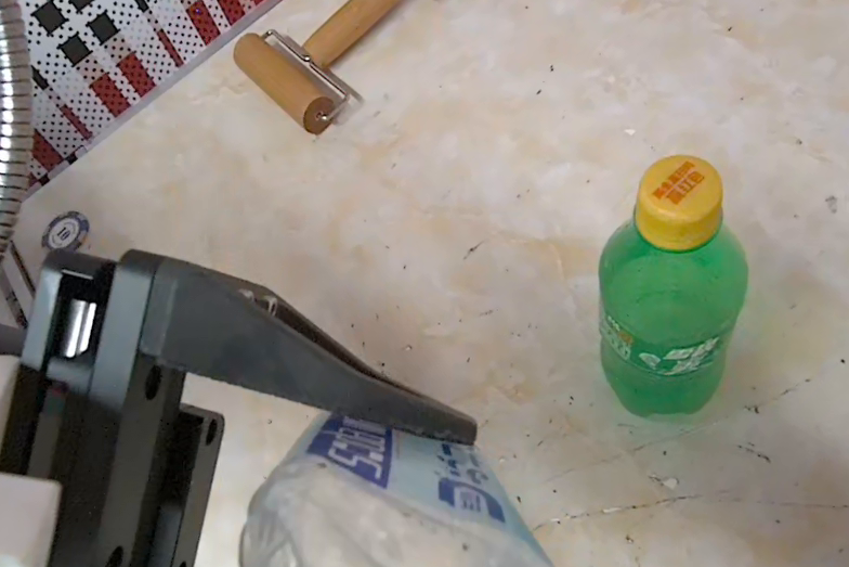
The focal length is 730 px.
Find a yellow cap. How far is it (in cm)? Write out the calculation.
Position in the image: (680, 184)
Endpoints: (637, 203), (721, 203)
Apparent size = 721 - 637 = 84 px
Actual size ≈ 2.9 cm
Distance from the camera = focal length * actual size / apparent size = 730 * 2.9 / 84 = 25.2 cm
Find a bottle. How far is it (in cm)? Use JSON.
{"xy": [674, 270], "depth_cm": 29.3}
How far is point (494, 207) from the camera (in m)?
0.486
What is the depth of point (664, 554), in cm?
36.6
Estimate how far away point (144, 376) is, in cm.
16.2
